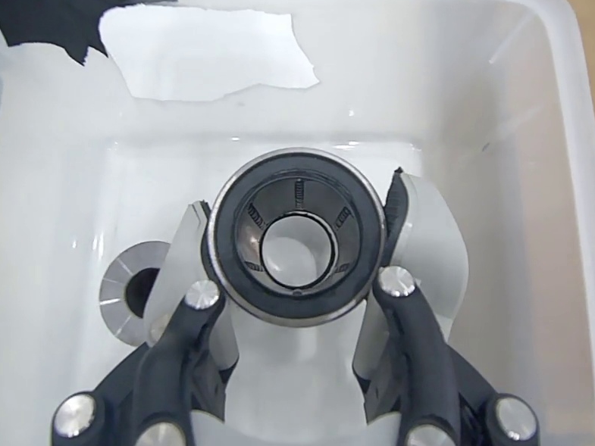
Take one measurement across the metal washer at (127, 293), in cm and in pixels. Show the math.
Physical size ≈ 3.4 cm
Edges: (116, 338), (141, 243)
Size in pixels = √((141 - 116)² + (338 - 243)²) = 98 px
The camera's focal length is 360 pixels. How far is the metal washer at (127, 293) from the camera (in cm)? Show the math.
Depth = focal length · physical size / size in pixels = 360 · 3.4 / 98 = 12.5 cm
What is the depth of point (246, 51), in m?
0.130
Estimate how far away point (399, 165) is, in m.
0.193
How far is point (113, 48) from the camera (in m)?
0.127
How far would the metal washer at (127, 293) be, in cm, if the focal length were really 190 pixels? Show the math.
Depth = focal length · physical size / size in pixels = 190 · 3.4 / 98 = 6.6 cm
